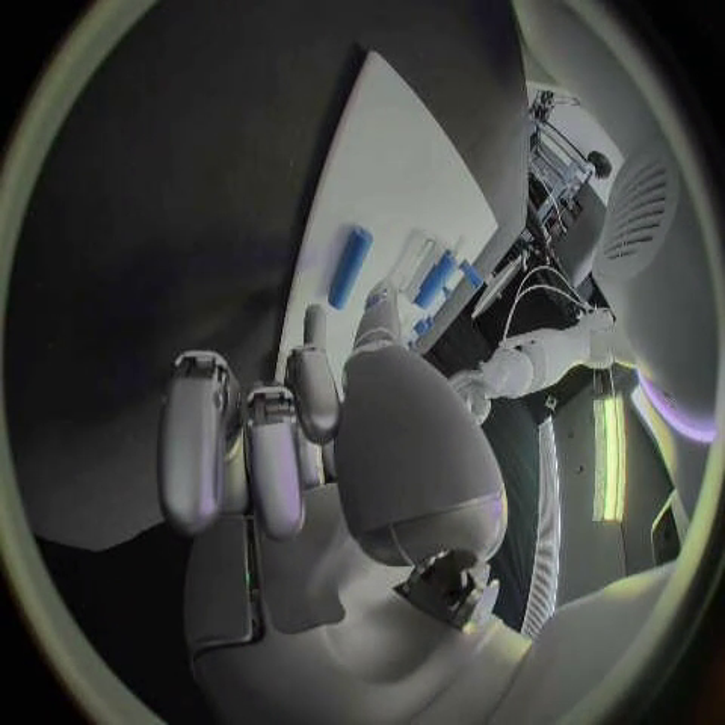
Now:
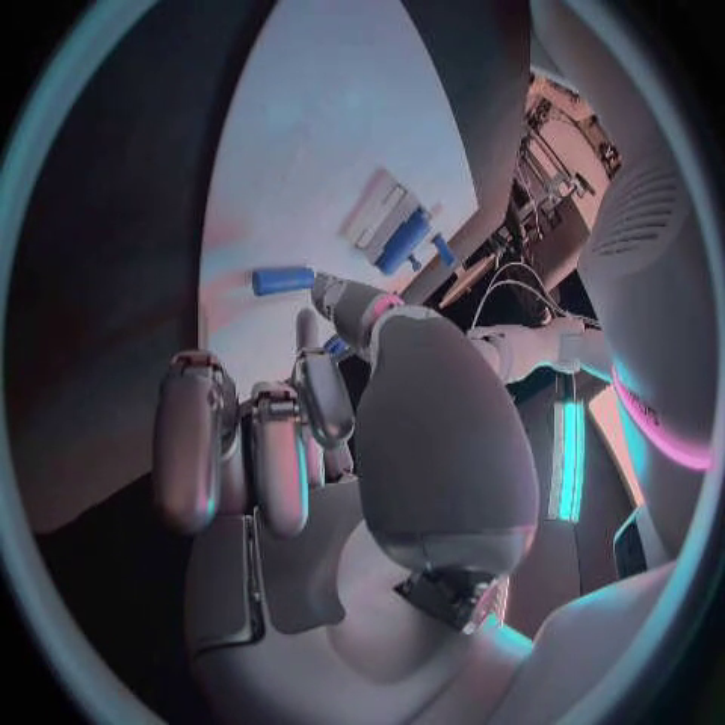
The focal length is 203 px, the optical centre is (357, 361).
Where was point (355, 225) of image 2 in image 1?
[396, 274]
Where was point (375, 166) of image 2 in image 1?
[409, 228]
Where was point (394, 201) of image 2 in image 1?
[427, 252]
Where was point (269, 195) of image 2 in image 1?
[335, 267]
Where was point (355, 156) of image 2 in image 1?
[395, 225]
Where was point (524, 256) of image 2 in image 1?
[549, 256]
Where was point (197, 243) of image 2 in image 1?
[282, 308]
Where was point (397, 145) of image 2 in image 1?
[425, 207]
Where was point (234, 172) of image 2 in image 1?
[312, 256]
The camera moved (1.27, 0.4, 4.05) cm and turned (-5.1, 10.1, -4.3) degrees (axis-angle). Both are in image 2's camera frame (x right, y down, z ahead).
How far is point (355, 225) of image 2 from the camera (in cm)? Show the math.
Same point in image 1: (396, 274)
Lens distortion: too large to triangulate
Estimated depth ~ 15.4 cm
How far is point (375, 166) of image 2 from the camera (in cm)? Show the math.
Same point in image 1: (409, 228)
Lens distortion: too large to triangulate
Estimated depth ~ 11.7 cm
